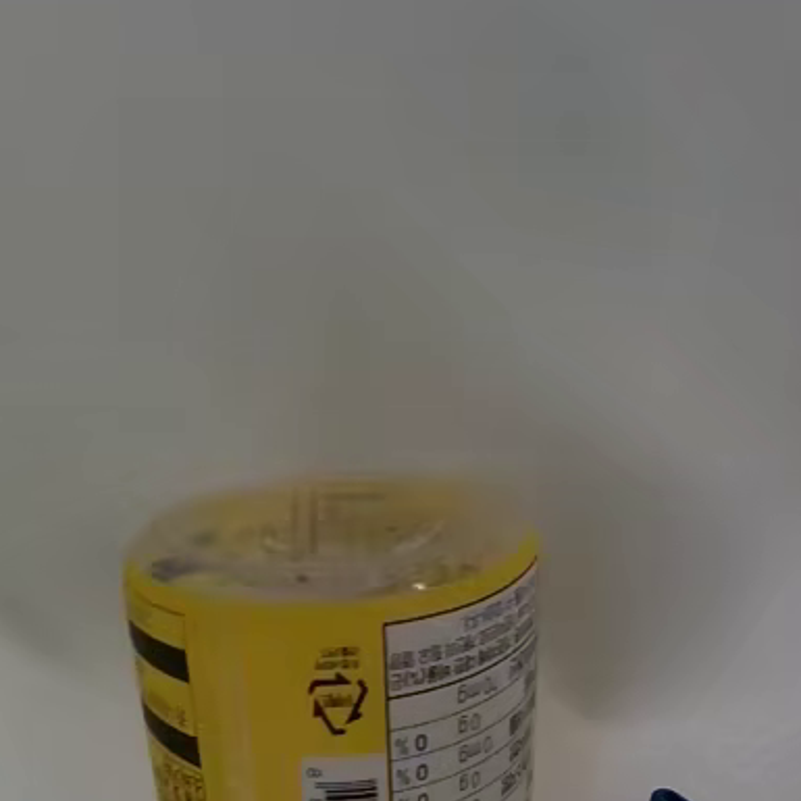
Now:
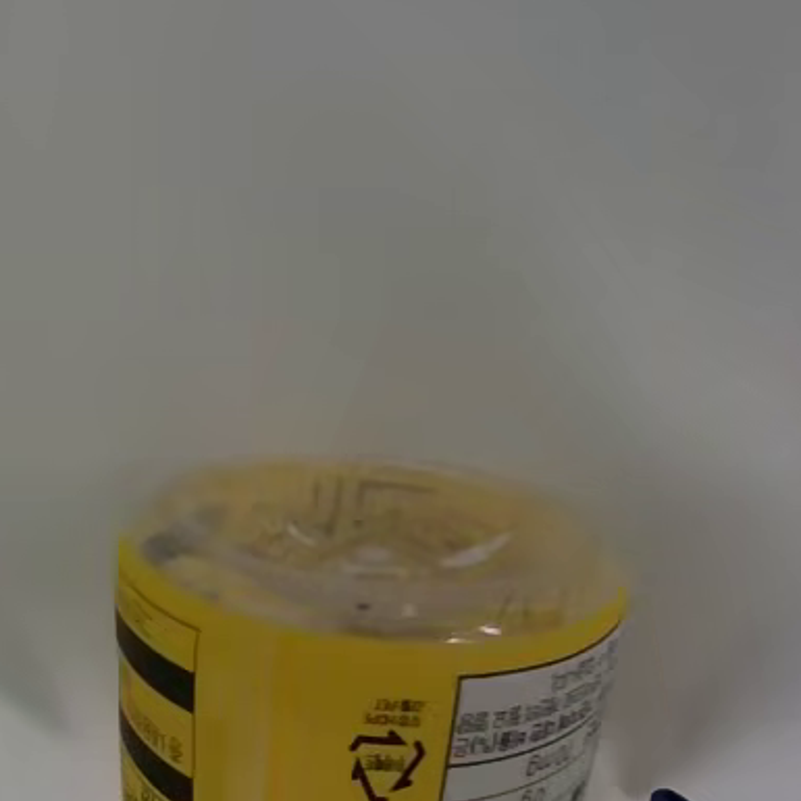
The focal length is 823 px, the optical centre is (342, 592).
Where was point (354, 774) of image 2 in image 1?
[315, 713]
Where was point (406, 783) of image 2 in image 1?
[357, 715]
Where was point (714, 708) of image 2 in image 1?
[664, 652]
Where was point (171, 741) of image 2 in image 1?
[177, 710]
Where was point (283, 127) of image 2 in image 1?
[223, 217]
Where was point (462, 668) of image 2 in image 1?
[385, 617]
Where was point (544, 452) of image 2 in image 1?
[477, 449]
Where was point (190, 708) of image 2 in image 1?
[186, 679]
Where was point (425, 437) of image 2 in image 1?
[376, 451]
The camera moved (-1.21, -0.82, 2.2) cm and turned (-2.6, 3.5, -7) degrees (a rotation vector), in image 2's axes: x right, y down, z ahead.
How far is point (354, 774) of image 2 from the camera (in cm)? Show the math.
Same point in image 1: (315, 713)
Lens distortion: small
Corrected for the turn = (315, 713) rotated by (2.6, -3.5, 7) degrees = (253, 668)
Disparity in y = 668 - 774 = -106 px
Pixels from centre = 668 - 592 = 76 px
Depth = (focal length * move down - pixels from centre * move ahead) / disparity = (823 * (-0.82) - 76 * 2.2) / (-106) = (-674.86 - 167.2) / (-106) = -842.06 / (-106) = 7.9 cm
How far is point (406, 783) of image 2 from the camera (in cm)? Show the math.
Same point in image 1: (357, 715)
Lens distortion: small
Corrected for the turn = (357, 715) rotated by (2.6, -3.5, 7) degrees = (294, 675)
Disparity in x = 294 - 406 = -112 px
Pixels from centre = 294 - 342 = -48 px
Depth = (focal length * move right - pixels from centre * move ahead) / disparity = (823 * (-1.21) - (-48) * 2.2) / (-112) = (-995.83 - (-105.6)) / (-112) = -890.23 / (-112) = 7.9 cm
